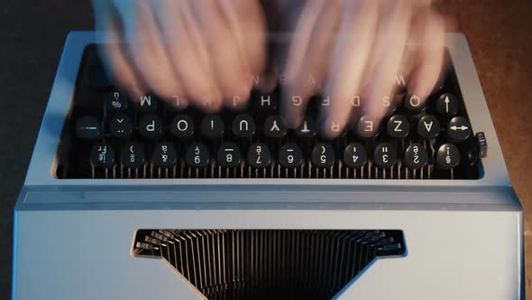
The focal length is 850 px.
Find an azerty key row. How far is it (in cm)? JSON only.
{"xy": [268, 126], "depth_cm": 51.1}
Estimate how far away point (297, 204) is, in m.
0.501
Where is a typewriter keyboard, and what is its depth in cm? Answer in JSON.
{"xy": [261, 135], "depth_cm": 52.6}
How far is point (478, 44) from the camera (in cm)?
60.0
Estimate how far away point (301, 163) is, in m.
0.510
